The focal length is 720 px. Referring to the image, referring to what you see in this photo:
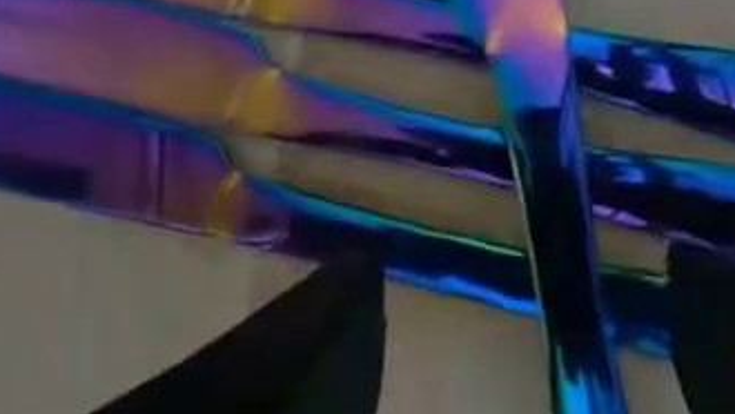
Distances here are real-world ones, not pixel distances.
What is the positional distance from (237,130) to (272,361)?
0.274ft

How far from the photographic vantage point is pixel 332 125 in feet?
0.470

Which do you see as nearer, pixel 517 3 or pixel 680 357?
pixel 680 357

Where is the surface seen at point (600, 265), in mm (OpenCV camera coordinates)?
(45, 12, 138)

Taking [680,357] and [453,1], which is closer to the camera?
[680,357]

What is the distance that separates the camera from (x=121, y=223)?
155 mm

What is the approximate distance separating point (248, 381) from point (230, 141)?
3.42 inches

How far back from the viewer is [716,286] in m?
0.086

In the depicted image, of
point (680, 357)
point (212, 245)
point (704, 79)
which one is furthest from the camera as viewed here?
point (212, 245)

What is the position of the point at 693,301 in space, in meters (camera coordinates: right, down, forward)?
(0.043, 0.013, 0.091)

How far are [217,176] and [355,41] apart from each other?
0.039 metres

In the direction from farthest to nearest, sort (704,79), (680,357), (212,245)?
1. (212,245)
2. (704,79)
3. (680,357)

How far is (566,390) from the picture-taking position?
139 mm

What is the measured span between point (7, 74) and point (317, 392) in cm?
11.3

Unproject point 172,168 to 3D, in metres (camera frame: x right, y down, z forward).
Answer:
(-0.039, -0.008, 0.151)

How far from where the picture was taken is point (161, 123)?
0.492 ft

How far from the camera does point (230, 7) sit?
144 mm

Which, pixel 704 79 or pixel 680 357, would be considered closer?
pixel 680 357

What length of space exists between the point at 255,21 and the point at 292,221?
0.133 ft

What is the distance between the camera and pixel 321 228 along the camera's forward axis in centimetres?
14.7

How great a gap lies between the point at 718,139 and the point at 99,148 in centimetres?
12.3

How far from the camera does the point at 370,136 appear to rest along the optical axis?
0.142m

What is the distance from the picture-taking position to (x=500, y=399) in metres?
0.146
